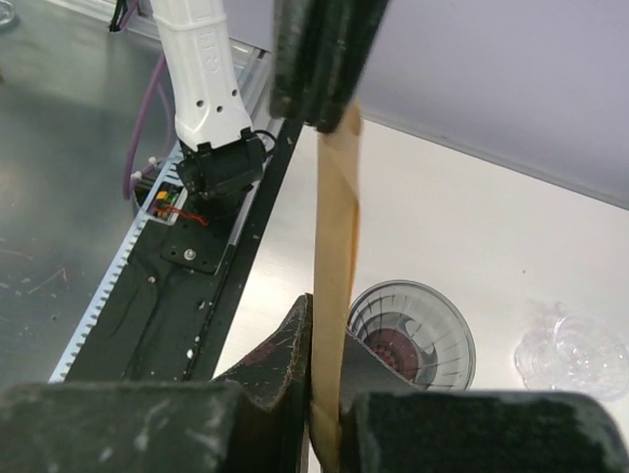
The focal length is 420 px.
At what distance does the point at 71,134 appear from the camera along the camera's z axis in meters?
0.58

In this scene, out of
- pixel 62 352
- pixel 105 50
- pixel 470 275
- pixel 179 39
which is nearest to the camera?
pixel 179 39

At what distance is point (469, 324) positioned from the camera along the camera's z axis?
22.06 inches

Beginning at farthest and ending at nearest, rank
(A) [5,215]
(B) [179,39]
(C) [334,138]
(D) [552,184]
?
1. (D) [552,184]
2. (A) [5,215]
3. (B) [179,39]
4. (C) [334,138]

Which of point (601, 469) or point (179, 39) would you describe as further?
point (179, 39)

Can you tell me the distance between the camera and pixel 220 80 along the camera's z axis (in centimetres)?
39.7

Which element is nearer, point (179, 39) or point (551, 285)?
point (179, 39)

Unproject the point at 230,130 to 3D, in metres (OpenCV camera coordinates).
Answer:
(-0.084, -0.107, 0.429)

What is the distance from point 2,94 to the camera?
0.58 meters

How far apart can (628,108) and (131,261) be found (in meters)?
0.76

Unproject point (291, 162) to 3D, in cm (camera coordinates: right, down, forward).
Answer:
(-3.3, -11.0, 63.4)

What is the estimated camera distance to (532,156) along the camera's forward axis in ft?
2.52

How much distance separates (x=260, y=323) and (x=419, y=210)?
293mm

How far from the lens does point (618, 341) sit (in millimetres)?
550

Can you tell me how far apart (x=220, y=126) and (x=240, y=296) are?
0.21 m

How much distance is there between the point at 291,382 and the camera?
7.6 centimetres

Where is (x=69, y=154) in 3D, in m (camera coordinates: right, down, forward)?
(-0.322, -0.107, 0.563)

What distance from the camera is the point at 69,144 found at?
0.57 metres

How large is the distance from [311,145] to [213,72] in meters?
0.28

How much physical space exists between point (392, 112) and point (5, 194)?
59.5 cm

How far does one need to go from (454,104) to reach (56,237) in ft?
2.06

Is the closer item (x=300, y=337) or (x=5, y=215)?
(x=300, y=337)

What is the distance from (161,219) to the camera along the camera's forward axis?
1.785 feet
